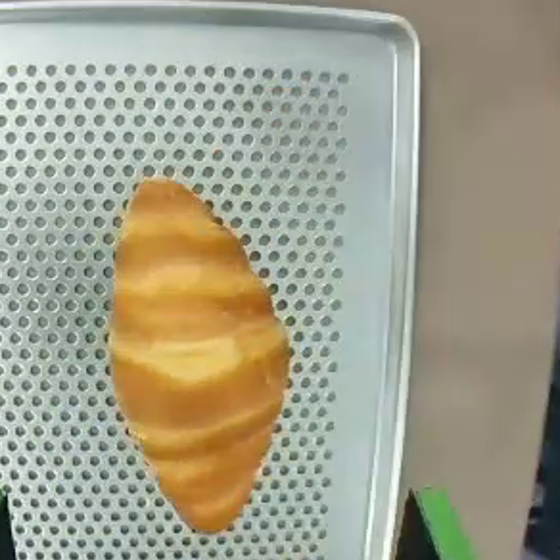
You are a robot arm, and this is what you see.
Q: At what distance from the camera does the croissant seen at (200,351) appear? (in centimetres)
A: The depth is 24.5 centimetres.
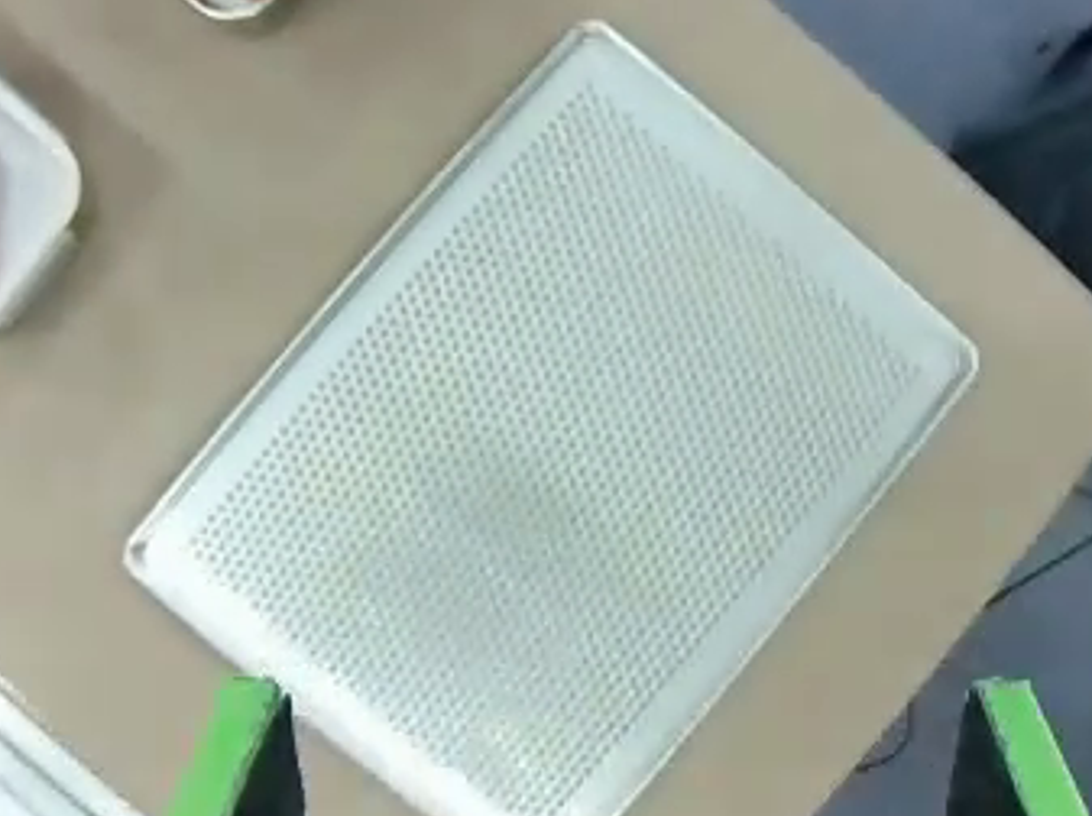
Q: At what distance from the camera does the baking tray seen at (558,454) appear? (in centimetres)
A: The depth is 64.6 centimetres.
